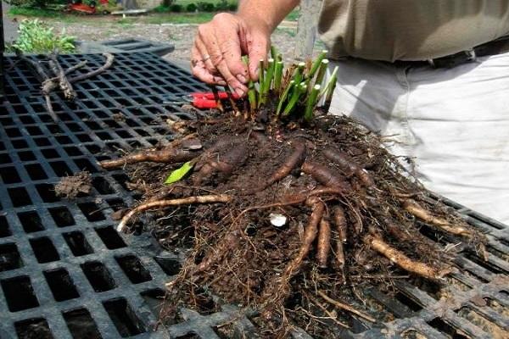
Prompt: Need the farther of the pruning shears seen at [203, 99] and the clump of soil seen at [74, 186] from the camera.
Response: The pruning shears.

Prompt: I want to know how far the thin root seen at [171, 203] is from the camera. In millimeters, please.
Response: Roughly 882 millimeters.

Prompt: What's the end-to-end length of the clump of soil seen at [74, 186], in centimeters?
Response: Roughly 4.6 centimeters.

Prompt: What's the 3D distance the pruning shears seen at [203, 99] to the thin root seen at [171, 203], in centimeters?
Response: Roughly 38.0 centimeters.

